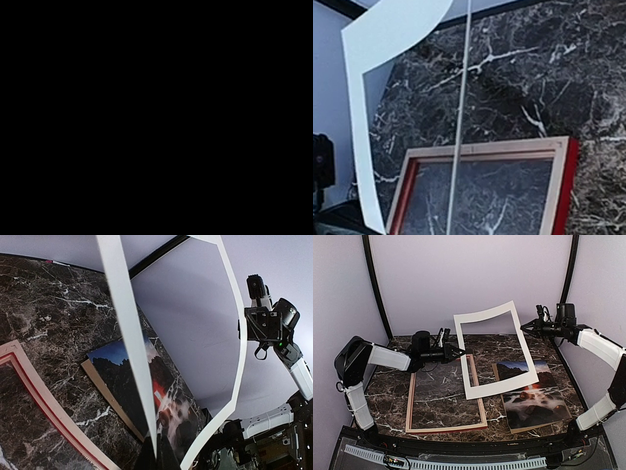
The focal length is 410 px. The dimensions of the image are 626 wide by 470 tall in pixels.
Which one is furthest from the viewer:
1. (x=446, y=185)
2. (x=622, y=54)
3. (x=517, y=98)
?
(x=446, y=185)

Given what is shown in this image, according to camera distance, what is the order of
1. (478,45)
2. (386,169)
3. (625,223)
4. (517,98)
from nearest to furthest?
1. (625,223)
2. (517,98)
3. (478,45)
4. (386,169)

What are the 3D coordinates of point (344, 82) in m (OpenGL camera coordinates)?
(-0.287, 0.083, -0.899)

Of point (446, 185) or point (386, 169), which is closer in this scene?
point (446, 185)

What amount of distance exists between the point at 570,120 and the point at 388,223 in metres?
0.35

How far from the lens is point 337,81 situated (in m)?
0.89

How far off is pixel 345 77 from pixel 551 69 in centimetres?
54.9

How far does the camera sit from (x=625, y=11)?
45.1cm

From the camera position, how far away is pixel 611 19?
46.5 cm

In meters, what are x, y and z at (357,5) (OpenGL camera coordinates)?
(-0.257, 0.262, -0.890)

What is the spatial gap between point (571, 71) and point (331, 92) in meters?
0.59

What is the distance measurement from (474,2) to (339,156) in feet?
1.53

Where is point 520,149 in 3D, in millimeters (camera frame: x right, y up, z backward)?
(60, -38, -478)

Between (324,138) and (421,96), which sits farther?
(421,96)

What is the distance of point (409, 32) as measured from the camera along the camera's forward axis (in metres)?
0.28

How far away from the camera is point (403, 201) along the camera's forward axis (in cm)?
65.3

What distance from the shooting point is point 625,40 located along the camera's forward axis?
0.44 meters

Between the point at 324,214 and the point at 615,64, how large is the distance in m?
0.35

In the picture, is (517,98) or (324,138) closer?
(324,138)

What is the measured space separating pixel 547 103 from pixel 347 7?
1.923 feet

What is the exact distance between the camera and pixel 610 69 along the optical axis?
0.44 meters

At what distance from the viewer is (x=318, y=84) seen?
33.97 inches

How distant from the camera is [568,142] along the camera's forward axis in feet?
1.40
